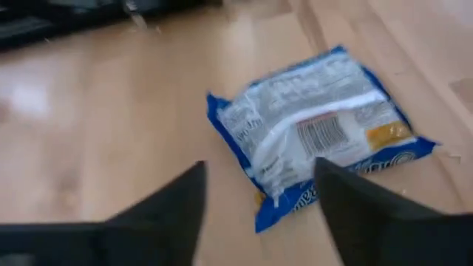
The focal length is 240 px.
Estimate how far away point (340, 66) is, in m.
0.181
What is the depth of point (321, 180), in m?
0.098
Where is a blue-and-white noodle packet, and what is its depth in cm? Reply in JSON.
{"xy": [318, 111], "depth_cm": 16.3}
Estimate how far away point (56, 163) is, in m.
0.215
